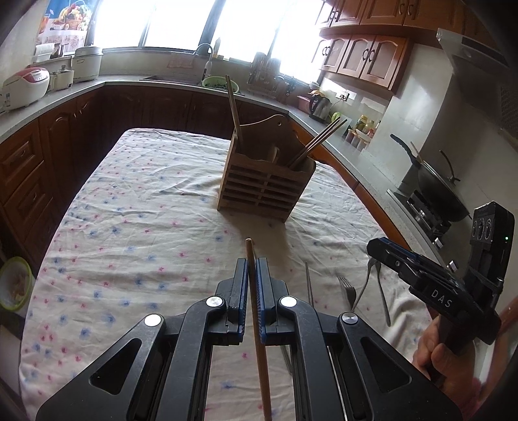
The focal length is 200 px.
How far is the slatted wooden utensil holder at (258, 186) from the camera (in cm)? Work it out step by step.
Real size ≈ 19.3 cm
Opposite edges: (259, 215), (281, 115)
Apparent size = √((281 − 259)² + (215 − 115)²) = 102 px
Distance = focal length × real size ÷ apparent size = 200 × 19.3 ÷ 102 = 37.8 cm
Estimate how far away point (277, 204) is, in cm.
37.5
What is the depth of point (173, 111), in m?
1.238
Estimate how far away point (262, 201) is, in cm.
36.8
